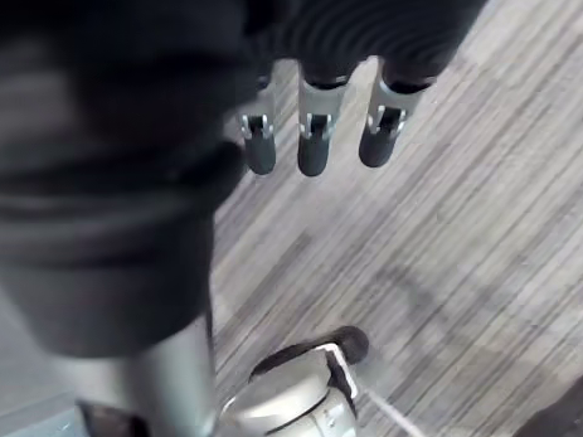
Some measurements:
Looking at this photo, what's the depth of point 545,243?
It's roughly 0.508 m from the lens.
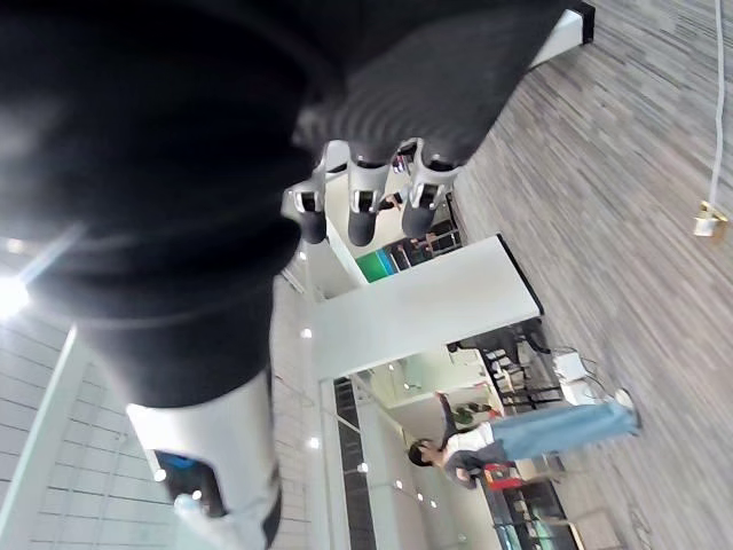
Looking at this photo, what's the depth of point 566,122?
It's roughly 1.644 m from the lens.
